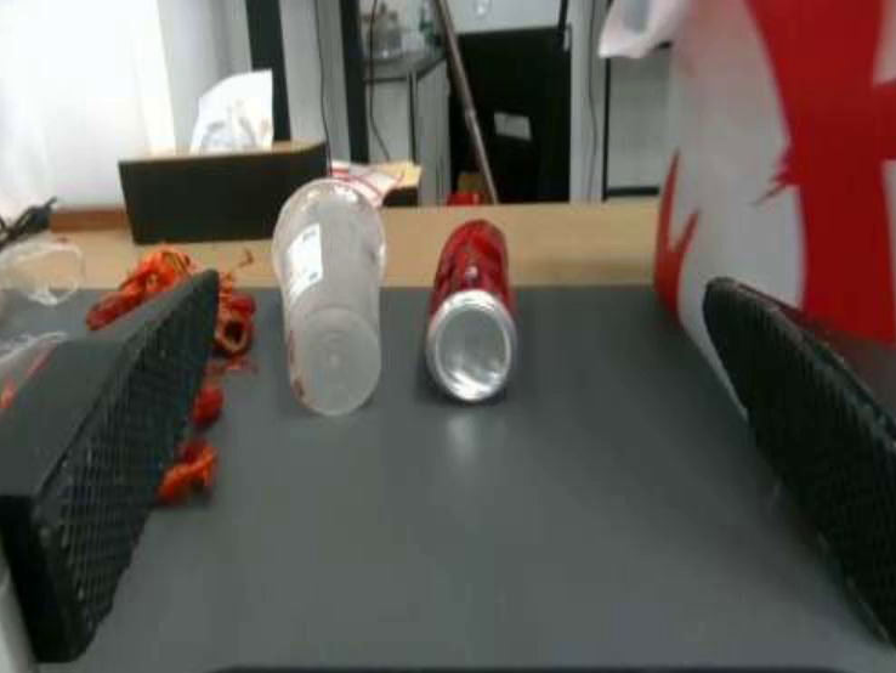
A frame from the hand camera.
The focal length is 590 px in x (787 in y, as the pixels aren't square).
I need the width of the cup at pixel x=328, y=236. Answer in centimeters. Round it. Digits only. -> 6
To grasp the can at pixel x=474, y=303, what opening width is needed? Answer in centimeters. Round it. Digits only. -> 5
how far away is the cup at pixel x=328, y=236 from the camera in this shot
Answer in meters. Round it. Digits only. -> 0.42
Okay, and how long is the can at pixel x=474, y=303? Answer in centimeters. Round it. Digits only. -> 13
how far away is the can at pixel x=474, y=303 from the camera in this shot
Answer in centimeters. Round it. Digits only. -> 37
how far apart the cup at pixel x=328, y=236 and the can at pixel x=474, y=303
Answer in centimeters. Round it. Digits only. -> 12
